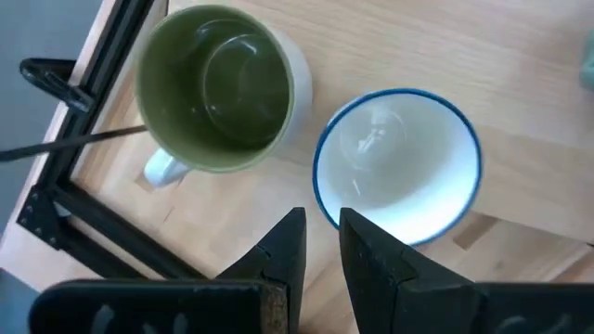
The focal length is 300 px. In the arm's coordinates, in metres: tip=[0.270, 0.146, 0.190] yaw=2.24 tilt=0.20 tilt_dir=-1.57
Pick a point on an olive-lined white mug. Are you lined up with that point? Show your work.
Olive-lined white mug: at (213, 88)
Spot straight below the gripper: (334, 182)
Offset right in the picture ≈ -0.107 m
Offset up in the picture ≈ 0.054 m
Picture right, in the arm's axes = (cos(yaw), sin(yaw)) = (cos(2.24), sin(2.24)) = (-0.620, 0.784)
Picture up, in the arm's axes = (-sin(yaw), cos(yaw)) = (-0.784, -0.620)
Move = offset right × picture right + offset up × picture up = -0.107 × (-0.620, 0.784) + 0.054 × (-0.784, -0.620) = (0.024, -0.117) m
New position = tip + move = (0.270, 0.146) + (0.024, -0.117) = (0.294, 0.029) m
Length of the move = √(0.024² + (-0.117)²) = 0.119 m
Lined up (within 0.02 m)? 0.119 ≥ 0.02, so no
